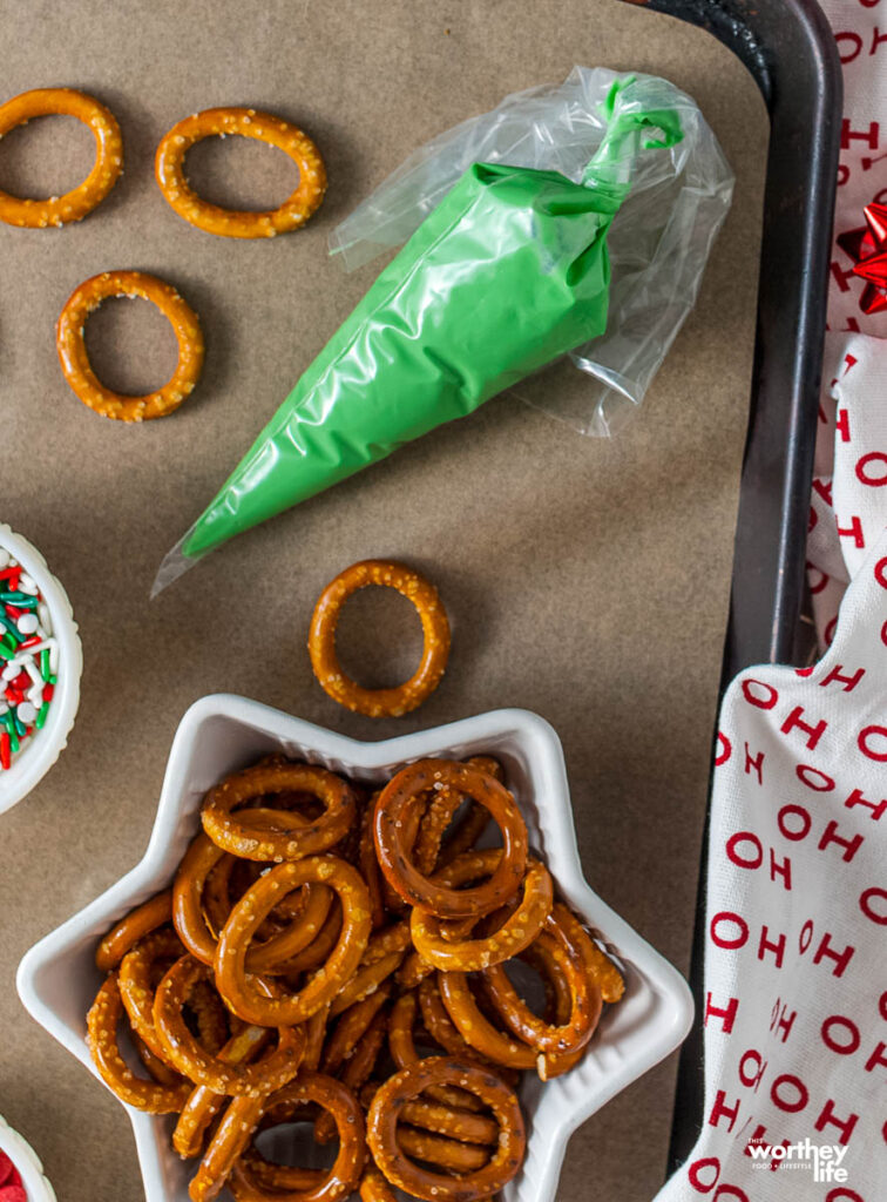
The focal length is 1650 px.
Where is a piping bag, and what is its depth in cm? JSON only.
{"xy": [444, 322], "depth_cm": 36.6}
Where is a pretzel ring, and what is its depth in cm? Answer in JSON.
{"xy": [245, 130], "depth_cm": 38.7}
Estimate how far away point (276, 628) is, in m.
0.40
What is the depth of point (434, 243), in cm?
37.0
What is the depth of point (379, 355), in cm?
37.1
